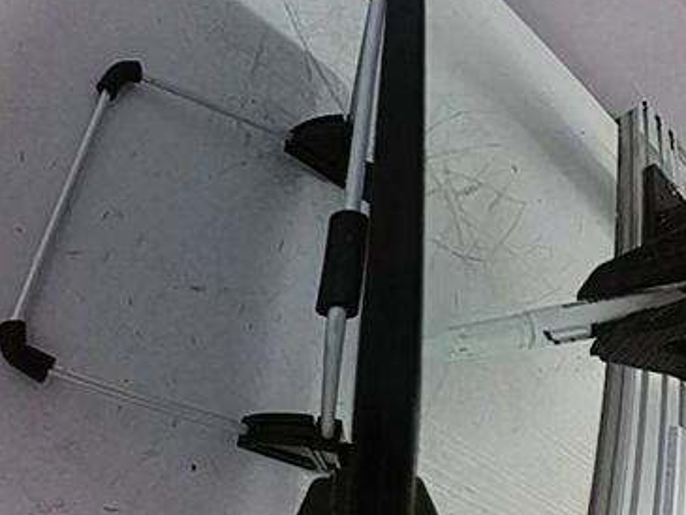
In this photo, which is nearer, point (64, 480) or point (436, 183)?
point (64, 480)

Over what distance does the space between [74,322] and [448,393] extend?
0.649ft

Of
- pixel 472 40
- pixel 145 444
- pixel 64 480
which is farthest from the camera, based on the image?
pixel 472 40

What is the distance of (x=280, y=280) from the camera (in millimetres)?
304

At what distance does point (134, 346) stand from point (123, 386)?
1.7 cm

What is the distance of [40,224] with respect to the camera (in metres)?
0.241

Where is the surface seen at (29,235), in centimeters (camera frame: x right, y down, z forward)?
(-12.5, -0.6, 23.6)

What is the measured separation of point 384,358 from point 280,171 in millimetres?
259

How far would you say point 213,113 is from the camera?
320 millimetres

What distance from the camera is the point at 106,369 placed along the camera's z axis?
23.6cm

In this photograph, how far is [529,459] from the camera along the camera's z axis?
0.357 metres

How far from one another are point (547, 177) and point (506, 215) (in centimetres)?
8.7

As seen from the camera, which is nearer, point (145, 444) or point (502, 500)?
point (145, 444)

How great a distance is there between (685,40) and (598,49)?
9.9 cm

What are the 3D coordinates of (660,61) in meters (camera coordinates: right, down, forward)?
(0.350, -0.209, 0.620)

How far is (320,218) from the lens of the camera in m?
0.334

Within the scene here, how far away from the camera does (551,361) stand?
0.407 m

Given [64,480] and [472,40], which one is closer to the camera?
[64,480]

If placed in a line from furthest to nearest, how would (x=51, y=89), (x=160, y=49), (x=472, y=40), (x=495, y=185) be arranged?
(x=472, y=40)
(x=495, y=185)
(x=160, y=49)
(x=51, y=89)

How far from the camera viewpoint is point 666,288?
150 millimetres

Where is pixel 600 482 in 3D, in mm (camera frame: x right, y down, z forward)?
(167, 153, 385)

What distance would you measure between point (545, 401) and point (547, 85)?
0.330 metres

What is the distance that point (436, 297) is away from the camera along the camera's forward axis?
36.6 centimetres
